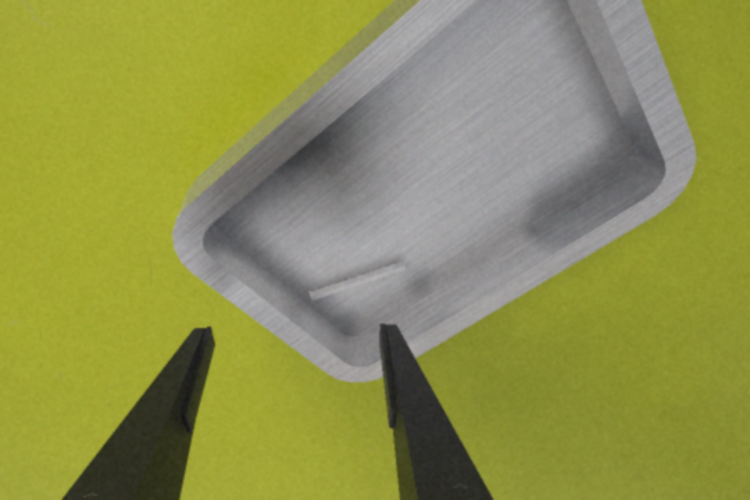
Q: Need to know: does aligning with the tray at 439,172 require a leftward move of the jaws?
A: Nope
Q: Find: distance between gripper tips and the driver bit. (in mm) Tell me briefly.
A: 32 millimeters, roughly.
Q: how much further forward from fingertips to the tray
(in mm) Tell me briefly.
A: Roughly 31 millimeters.
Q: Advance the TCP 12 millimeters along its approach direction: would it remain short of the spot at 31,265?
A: Yep
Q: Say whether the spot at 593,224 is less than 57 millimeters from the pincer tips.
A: Nope
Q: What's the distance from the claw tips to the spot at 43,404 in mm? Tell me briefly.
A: 118 millimeters, roughly.
